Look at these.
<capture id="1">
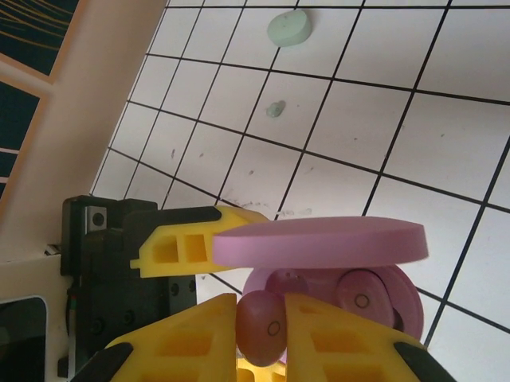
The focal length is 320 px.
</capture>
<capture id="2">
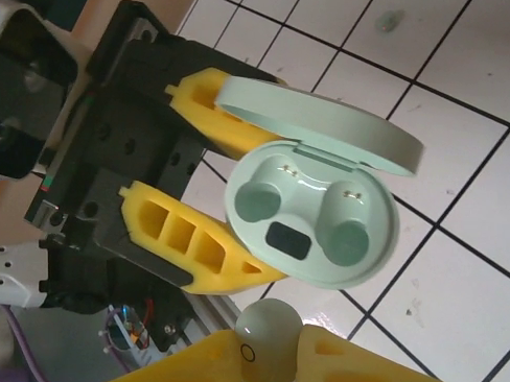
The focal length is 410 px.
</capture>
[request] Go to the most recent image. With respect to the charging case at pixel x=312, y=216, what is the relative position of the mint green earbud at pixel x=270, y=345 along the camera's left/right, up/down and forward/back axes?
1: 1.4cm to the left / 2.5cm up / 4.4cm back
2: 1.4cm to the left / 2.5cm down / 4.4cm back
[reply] 2
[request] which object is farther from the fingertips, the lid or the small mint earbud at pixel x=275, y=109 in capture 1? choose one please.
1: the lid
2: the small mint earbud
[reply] 2
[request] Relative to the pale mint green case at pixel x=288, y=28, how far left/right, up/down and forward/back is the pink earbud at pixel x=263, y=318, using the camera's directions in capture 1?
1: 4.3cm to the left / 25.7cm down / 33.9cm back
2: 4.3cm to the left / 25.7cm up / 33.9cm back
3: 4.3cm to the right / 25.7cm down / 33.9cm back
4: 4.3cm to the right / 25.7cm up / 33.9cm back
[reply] 1
